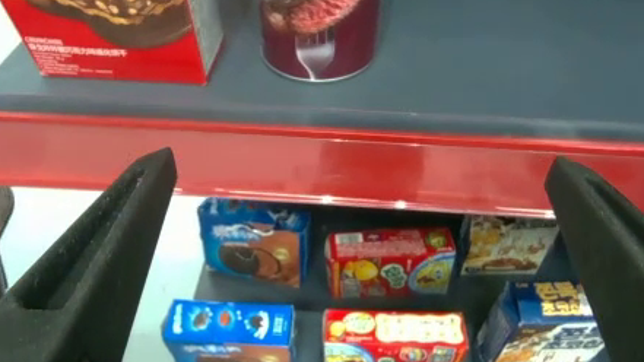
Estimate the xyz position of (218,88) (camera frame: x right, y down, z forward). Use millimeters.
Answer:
(-55, -49, 257)

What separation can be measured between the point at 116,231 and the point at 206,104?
0.162 m

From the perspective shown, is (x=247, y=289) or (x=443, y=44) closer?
(x=443, y=44)

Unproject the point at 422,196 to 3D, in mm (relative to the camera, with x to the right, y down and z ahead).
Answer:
(52, 8, 247)

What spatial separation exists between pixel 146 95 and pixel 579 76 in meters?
0.231

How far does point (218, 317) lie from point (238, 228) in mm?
115

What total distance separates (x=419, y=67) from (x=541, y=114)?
0.068 metres

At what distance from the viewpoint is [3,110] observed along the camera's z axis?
257 mm

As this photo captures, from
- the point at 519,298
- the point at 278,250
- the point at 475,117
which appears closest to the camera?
the point at 475,117

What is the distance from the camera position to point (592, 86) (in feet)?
0.828

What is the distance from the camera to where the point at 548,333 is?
1.459 ft

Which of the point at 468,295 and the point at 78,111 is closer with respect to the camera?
the point at 78,111

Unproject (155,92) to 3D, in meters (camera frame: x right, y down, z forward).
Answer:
(-0.089, -0.047, 0.256)

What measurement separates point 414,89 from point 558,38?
0.102m

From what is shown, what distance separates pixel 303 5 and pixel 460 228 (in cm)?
44.2

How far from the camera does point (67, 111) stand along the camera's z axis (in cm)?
25.6

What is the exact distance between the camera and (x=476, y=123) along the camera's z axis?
0.775 ft

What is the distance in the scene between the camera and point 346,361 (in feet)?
1.684

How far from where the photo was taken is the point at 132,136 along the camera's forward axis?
0.248 m

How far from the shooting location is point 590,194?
4.29 inches

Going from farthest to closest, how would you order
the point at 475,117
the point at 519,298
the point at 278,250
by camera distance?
the point at 278,250, the point at 519,298, the point at 475,117

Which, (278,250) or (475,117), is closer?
(475,117)

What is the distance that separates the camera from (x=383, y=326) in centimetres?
49.9
